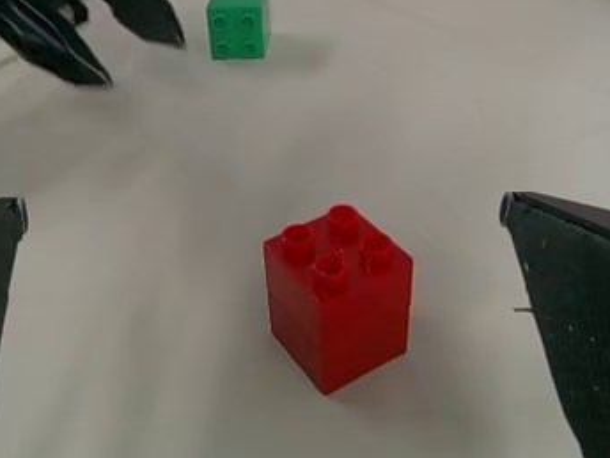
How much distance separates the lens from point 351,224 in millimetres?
208

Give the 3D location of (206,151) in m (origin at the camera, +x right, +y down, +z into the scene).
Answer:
(-0.045, -0.036, 0.313)

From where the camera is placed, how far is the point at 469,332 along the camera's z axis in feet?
0.750

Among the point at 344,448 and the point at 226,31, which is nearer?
the point at 344,448

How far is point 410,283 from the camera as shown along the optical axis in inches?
8.04

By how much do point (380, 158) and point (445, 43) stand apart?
4.97 inches

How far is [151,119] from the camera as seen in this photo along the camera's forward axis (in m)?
0.336

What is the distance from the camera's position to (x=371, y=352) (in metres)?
0.212

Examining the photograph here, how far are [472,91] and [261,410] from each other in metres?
0.212

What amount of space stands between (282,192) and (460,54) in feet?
0.518

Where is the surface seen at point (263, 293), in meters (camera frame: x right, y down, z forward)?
(-0.015, 0.022, 0.244)

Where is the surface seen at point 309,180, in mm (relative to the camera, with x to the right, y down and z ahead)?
(2, -21, 294)

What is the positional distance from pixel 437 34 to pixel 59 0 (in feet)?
0.701

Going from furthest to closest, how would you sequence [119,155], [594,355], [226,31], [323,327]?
[226,31] > [119,155] > [323,327] > [594,355]

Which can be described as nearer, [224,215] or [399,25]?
[224,215]

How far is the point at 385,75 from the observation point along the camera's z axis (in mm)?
369

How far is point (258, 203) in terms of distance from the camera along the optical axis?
28.3cm

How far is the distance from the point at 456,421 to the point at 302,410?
43 mm

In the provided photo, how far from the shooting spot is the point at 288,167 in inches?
11.89

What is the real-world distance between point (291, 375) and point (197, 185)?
107mm

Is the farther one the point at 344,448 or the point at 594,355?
the point at 344,448

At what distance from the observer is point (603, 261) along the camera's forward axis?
82 millimetres

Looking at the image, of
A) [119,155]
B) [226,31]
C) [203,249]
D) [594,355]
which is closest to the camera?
[594,355]
